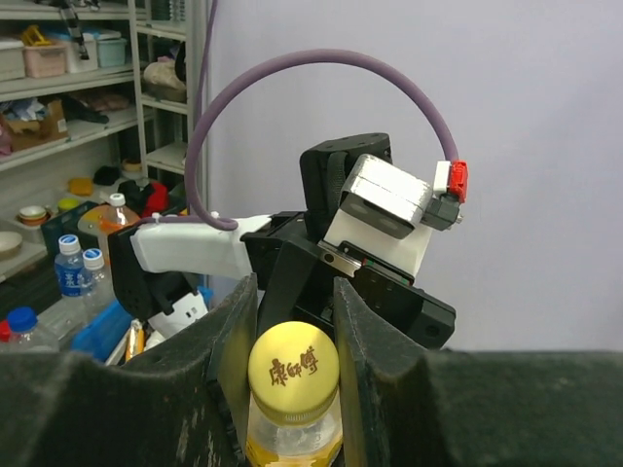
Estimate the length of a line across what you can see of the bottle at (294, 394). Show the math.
Physical span ≈ 2.6 cm
Endpoints: (251, 394), (338, 394)
Span in the image = 338 − 251 = 87 px
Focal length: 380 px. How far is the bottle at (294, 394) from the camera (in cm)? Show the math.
Depth = focal length × physical span / span in the image = 380 × 2.6 / 87 = 11.4 cm
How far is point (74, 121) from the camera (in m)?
2.255
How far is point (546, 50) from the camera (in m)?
0.469
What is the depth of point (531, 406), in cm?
3.1
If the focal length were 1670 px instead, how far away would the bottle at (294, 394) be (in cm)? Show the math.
Depth = focal length × physical span / span in the image = 1670 × 2.6 / 87 = 49.9 cm
